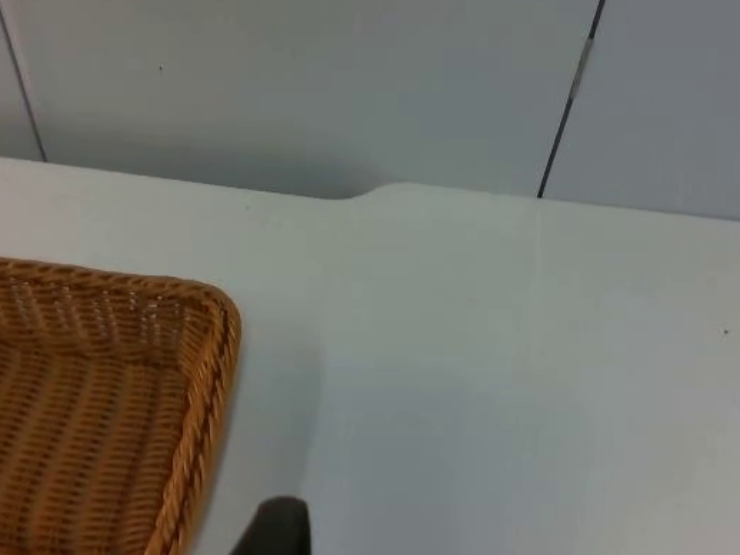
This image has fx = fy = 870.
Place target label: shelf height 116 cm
How far is the basket @ (187, 413) located from pixel (105, 434) (cm)?
5.8cm
Check whether the distance from the camera to pixel (619, 527) is below 97cm.
yes
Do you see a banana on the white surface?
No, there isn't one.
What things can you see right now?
I can see part of a brown wicker basket, a white tabletop, grey panels behind it and a dark tip at the bottom edge.
Is it the case that pixel (525, 30) lies farther from the camera than the basket @ (187, 413)?
yes
Measure pixel (79, 341) to pixel (525, 30), straight line. (in cm)
34.8cm
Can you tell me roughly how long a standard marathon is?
A standard marathon is about 42.2 kilometres long.
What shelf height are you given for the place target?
The shelf height given is 116 cm.
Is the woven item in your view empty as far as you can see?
Yes, it looks empty.
